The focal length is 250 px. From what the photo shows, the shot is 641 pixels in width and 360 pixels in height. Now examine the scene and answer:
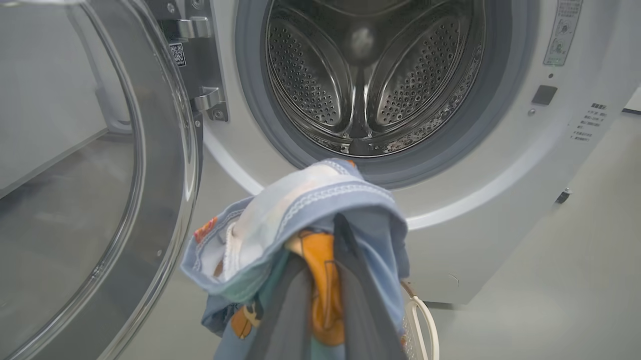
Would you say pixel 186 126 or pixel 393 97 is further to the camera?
pixel 393 97

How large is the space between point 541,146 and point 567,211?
0.881 meters

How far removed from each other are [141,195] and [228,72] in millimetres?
169

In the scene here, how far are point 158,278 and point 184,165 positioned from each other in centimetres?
7.8

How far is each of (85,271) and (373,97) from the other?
561mm

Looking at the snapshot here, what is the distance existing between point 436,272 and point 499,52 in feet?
1.214

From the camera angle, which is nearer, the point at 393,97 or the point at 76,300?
the point at 76,300

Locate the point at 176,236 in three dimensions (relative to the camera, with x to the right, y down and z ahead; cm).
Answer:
(-10.1, 4.3, 17.4)

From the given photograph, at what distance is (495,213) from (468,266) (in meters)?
0.134

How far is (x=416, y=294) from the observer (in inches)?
19.69

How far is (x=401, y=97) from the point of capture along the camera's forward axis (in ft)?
1.866

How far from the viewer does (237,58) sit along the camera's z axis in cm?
27.6

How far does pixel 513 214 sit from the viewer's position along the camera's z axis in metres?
0.358

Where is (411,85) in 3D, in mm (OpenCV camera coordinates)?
(213, -207, 553)

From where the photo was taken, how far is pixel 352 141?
504 mm

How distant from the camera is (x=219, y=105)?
30.8 cm

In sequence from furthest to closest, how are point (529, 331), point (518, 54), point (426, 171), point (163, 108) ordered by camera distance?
point (529, 331)
point (426, 171)
point (518, 54)
point (163, 108)

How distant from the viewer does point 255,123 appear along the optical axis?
323 mm

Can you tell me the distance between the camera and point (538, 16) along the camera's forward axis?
0.756 ft

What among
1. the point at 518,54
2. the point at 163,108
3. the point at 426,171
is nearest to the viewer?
the point at 163,108

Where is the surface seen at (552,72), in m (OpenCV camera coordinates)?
(0.262, -0.117, 0.259)

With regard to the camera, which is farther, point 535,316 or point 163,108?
point 535,316

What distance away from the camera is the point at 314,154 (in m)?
0.358
